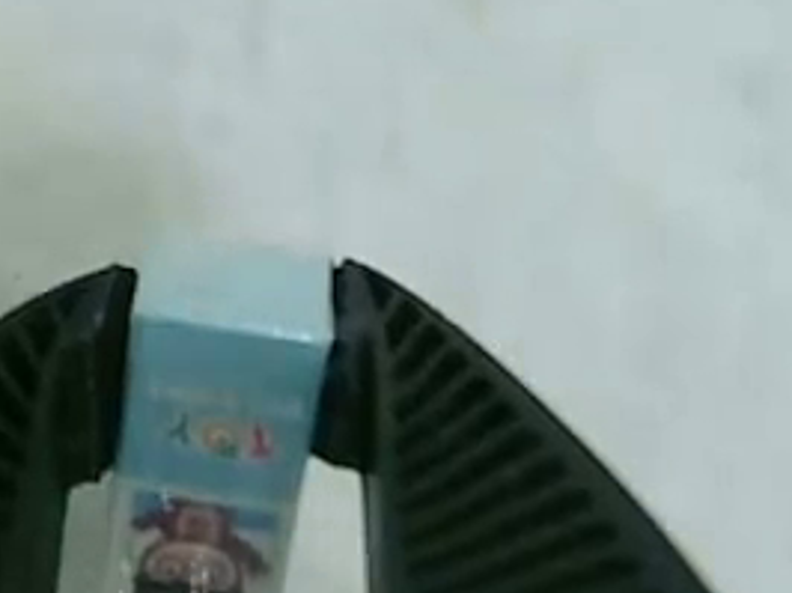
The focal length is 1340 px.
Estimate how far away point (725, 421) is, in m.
0.17
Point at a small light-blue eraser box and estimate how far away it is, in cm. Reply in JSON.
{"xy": [209, 457], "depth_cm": 12.8}
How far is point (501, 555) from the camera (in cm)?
9.5
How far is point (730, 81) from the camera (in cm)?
17.4
